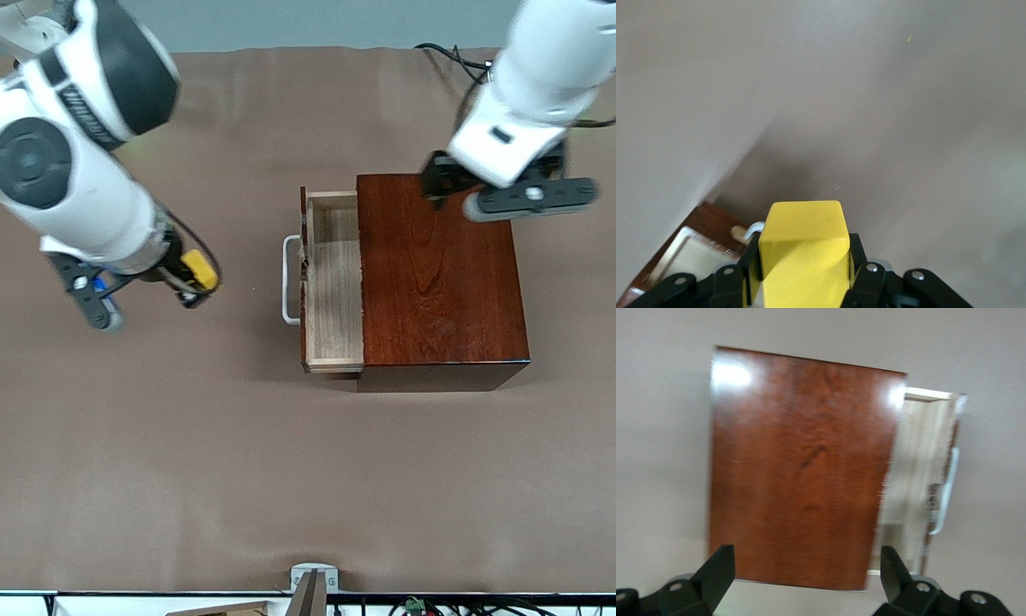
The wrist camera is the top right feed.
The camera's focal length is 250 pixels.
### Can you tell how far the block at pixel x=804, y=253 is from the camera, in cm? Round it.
Around 14 centimeters.

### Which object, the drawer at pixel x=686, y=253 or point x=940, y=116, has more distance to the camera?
My answer is point x=940, y=116.

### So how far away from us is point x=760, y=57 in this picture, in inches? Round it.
Looks like 17 inches.

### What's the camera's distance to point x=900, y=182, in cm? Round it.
Point x=900, y=182 sits about 53 centimeters away.

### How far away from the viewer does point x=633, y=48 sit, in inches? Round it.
Depth: 17 inches.

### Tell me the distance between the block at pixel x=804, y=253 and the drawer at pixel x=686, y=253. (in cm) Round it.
roughly 36 centimeters

